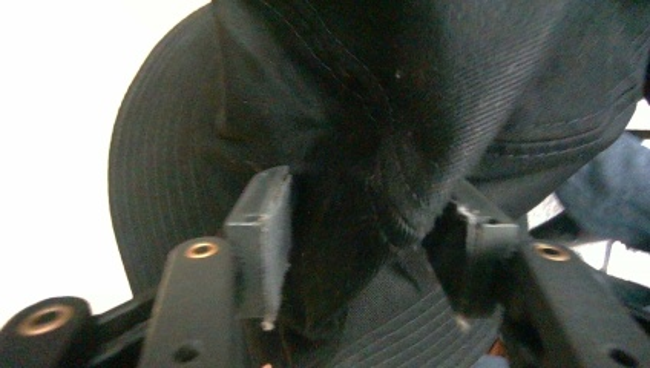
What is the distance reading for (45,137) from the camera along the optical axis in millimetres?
341

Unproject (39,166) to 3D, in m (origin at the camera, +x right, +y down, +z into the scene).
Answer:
(-0.288, -0.018, 0.332)

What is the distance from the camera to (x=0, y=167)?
0.323 m

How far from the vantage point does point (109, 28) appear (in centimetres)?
39.4

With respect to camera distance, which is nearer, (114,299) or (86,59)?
(114,299)

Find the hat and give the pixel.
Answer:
[460,92]

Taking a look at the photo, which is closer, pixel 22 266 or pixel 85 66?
pixel 22 266

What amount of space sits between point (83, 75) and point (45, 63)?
4.0 centimetres

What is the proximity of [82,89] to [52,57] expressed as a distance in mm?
50

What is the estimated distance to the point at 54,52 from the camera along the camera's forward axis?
369mm

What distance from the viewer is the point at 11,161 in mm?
327

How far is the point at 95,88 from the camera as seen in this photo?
0.369 m

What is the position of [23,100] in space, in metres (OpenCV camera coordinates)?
(-0.316, -0.088, 0.347)

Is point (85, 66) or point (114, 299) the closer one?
point (114, 299)

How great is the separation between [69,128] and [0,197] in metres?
0.089

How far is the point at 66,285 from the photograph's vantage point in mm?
308

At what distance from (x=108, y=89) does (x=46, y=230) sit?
0.533 ft

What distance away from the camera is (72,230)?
0.323 meters
